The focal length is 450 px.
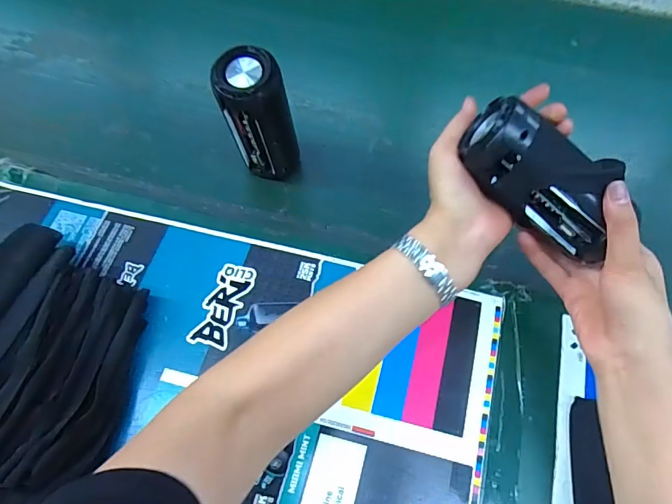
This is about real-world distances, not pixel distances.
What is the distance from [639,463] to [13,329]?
0.483 meters

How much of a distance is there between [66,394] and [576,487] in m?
0.419

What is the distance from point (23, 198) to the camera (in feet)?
1.630

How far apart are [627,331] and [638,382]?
3.4 centimetres

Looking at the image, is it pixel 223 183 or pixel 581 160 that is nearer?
pixel 581 160

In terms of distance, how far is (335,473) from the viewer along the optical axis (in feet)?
1.214

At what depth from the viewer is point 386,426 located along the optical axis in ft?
1.262

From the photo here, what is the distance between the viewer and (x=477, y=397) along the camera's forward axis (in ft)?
1.283

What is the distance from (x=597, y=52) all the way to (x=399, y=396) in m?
0.538

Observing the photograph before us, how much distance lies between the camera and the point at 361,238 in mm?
477

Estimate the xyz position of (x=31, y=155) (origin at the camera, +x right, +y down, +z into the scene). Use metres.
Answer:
(-0.341, -0.109, 0.526)

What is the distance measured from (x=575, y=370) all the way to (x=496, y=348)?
0.070 meters

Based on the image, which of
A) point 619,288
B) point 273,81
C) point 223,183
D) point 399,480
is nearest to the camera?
point 619,288

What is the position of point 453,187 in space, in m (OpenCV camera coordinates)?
(0.090, -0.049, 0.339)

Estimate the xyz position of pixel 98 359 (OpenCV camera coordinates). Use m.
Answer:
(-0.201, 0.091, 0.395)

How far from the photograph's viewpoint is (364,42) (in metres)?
0.653

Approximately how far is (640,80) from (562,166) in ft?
1.284

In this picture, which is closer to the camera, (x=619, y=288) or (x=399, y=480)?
(x=619, y=288)

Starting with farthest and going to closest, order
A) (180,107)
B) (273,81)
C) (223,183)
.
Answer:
(180,107)
(223,183)
(273,81)

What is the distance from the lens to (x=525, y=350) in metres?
0.409

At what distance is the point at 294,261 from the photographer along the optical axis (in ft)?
1.504

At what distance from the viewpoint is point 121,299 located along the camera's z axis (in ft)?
1.381

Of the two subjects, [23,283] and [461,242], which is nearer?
[461,242]
